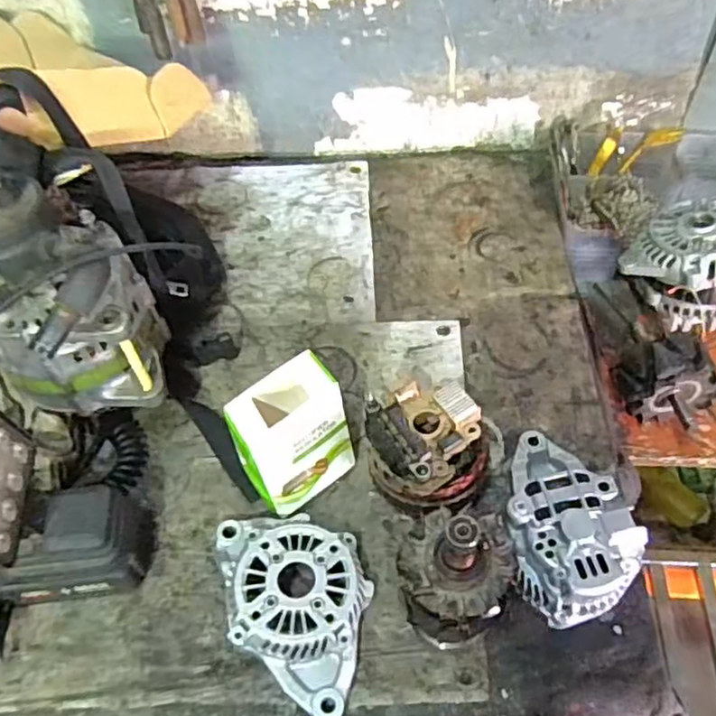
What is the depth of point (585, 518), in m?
0.55
